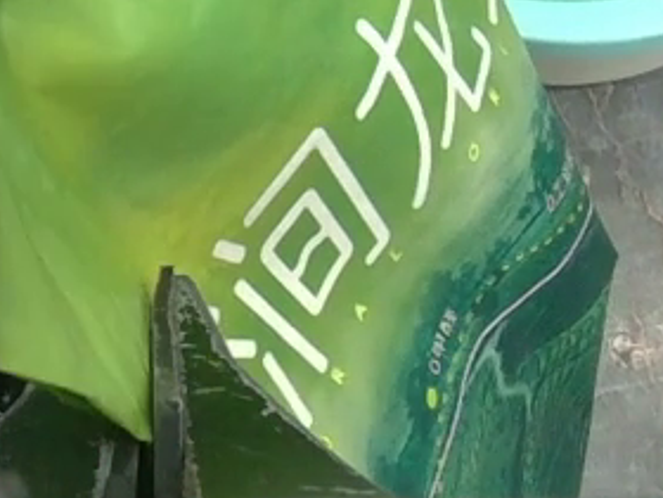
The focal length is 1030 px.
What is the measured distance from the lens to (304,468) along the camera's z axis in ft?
0.275

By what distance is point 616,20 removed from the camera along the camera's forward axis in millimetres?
293

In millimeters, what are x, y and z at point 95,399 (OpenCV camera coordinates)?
(-22, 14, 95)

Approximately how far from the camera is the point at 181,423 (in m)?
0.093

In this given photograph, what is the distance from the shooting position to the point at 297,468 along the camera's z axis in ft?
0.274

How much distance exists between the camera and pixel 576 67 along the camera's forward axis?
35.0 cm

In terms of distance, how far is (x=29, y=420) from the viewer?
9.1cm

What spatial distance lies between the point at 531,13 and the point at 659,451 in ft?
0.492

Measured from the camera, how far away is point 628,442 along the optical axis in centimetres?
35.6

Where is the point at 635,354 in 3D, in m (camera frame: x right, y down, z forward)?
(0.098, 0.034, 0.362)

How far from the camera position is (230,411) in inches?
3.81

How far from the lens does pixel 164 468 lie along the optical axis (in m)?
0.084

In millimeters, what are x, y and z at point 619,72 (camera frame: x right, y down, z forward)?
(96, -61, 364)
